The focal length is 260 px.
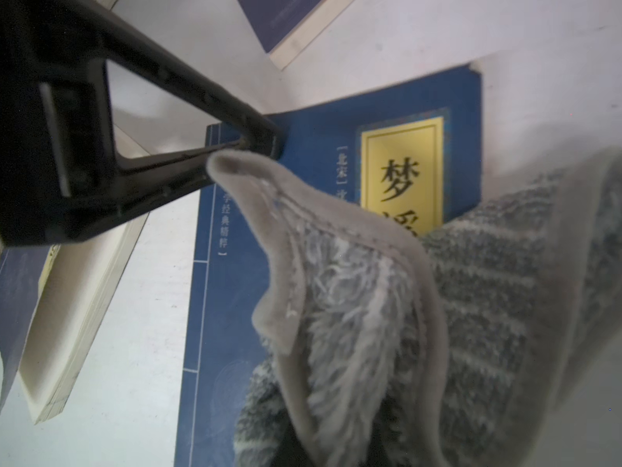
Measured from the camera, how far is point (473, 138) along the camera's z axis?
0.092 m

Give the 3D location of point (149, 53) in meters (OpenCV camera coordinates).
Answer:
(-0.051, -0.053, 0.086)

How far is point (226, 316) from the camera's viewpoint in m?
0.132

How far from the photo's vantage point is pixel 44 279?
176mm

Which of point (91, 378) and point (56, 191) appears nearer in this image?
point (56, 191)

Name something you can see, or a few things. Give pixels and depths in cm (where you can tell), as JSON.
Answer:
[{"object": "fluffy grey cloth", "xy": [437, 303]}, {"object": "cover", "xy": [315, 120], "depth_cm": 12.0}]

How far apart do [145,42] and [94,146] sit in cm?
3.5

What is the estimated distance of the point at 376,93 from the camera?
0.356ft

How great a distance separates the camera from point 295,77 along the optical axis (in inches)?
4.93

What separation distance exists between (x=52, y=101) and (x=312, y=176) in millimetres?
85

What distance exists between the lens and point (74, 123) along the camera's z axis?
0.082 meters

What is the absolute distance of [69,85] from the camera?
8.0 centimetres

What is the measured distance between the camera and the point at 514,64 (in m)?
0.088

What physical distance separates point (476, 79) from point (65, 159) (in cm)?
13.8

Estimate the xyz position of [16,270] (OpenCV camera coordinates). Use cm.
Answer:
(-22.2, 2.6, 21.0)

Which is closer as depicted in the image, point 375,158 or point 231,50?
point 375,158

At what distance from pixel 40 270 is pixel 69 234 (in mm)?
142
